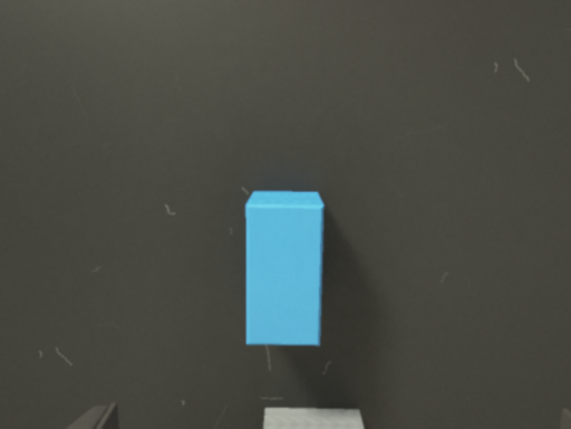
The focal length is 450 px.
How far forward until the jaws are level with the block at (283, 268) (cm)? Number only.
7.9
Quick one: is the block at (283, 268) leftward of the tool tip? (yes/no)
Yes
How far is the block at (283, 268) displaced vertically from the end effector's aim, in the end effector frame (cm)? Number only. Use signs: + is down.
-0.8
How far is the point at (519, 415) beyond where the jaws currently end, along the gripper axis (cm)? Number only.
11.8
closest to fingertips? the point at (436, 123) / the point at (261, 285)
point at (261, 285)
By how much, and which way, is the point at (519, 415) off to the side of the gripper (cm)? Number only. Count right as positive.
10.5
